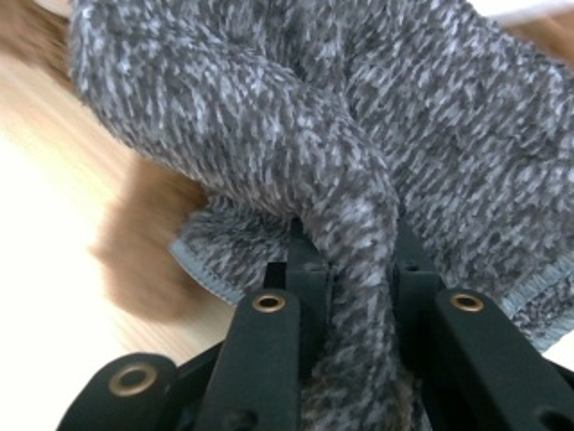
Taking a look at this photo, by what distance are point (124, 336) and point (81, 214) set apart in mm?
57

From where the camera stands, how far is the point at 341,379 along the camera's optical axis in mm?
76

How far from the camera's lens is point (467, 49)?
0.110 metres

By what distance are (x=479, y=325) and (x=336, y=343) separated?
0.028 m

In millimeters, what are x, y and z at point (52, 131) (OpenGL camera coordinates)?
(-108, 39, -187)

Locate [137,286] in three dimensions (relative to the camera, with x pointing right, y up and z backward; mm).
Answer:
(-64, -31, -172)

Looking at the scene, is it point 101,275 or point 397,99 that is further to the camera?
point 101,275

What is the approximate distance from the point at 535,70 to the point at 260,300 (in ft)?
0.329

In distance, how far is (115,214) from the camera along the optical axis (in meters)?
0.180

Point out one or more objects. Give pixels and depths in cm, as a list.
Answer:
- grey knit (354, 223): 8.3 cm

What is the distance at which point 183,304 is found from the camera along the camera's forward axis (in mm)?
173

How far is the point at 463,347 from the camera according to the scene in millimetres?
57

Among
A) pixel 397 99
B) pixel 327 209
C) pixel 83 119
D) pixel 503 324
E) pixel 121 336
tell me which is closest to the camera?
pixel 503 324

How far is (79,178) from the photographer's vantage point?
0.598ft

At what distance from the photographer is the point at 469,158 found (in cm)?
11.1

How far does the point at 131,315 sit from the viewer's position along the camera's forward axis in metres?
0.168

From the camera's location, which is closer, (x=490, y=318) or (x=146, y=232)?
(x=490, y=318)

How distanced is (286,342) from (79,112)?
0.179 meters
